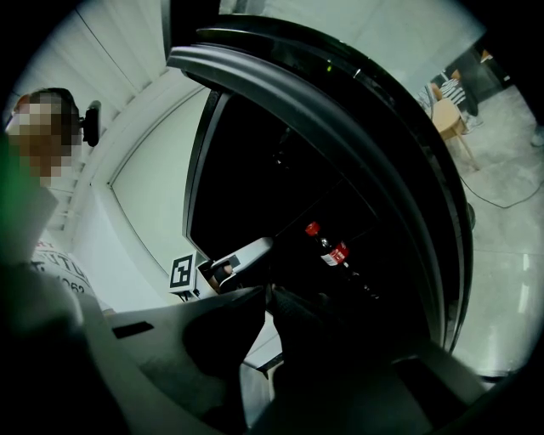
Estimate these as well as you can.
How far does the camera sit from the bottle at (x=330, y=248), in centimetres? 23.7cm
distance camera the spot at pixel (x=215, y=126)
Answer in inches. 4.6in
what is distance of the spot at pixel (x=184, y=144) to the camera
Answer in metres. 0.937m
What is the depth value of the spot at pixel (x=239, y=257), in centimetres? 17.6cm
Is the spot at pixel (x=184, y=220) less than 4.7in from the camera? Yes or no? No
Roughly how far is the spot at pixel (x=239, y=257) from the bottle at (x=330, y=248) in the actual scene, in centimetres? 17.3cm
